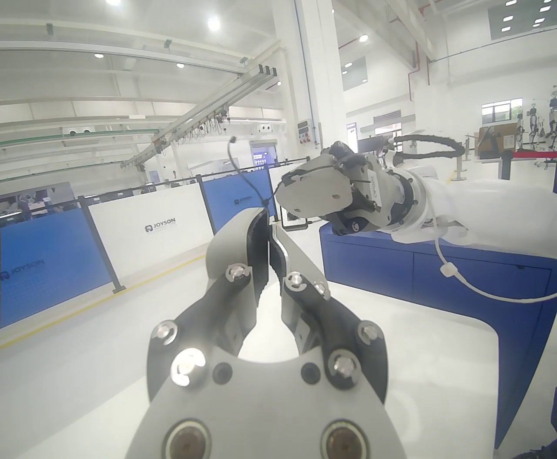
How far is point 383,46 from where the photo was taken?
5472 mm

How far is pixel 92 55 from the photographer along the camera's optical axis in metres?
3.490

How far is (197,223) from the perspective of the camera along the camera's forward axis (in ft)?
10.535

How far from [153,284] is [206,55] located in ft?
15.302

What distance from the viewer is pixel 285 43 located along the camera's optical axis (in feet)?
13.333

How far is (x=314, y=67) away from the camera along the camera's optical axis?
13.254 ft

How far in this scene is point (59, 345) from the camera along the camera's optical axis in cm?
166.9

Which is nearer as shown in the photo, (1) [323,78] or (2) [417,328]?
(2) [417,328]

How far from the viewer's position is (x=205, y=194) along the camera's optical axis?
323.6 cm

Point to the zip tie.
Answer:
(244, 175)

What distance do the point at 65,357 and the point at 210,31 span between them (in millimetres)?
5505

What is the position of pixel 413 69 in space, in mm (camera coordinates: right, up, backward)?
(4220, 4726, -5770)

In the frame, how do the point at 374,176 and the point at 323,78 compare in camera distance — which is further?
the point at 323,78

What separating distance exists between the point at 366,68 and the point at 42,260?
8220 mm

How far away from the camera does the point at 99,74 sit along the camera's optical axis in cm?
397.4

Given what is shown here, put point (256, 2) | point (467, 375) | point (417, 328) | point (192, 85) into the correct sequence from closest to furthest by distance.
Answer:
point (467, 375) → point (417, 328) → point (256, 2) → point (192, 85)

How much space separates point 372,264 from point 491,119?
7.116 m

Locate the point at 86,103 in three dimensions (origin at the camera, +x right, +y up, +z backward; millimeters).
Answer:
(-4016, 2738, -4233)
